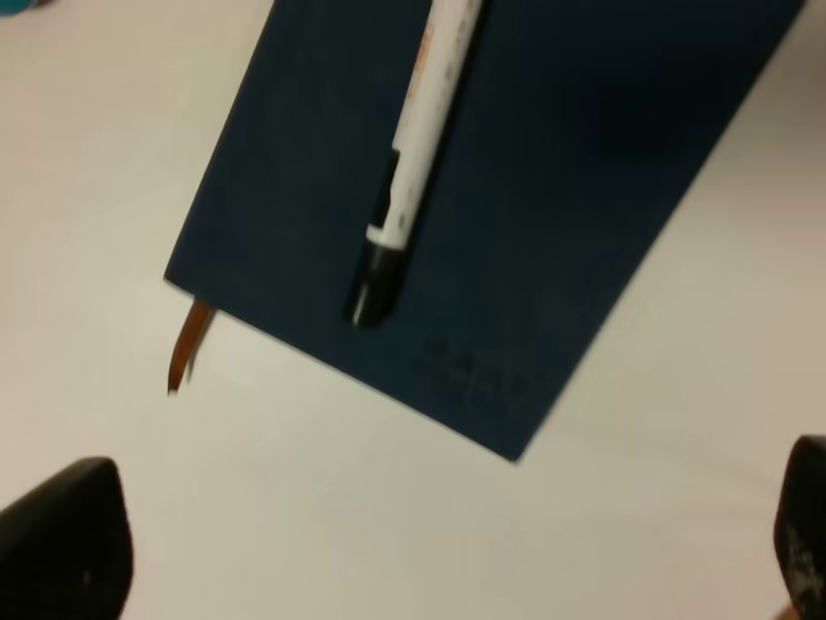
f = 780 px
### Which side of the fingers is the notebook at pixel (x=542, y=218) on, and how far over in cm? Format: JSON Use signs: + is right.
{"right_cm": 4.1}

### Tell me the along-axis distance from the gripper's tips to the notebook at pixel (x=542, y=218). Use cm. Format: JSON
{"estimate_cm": 16.7}

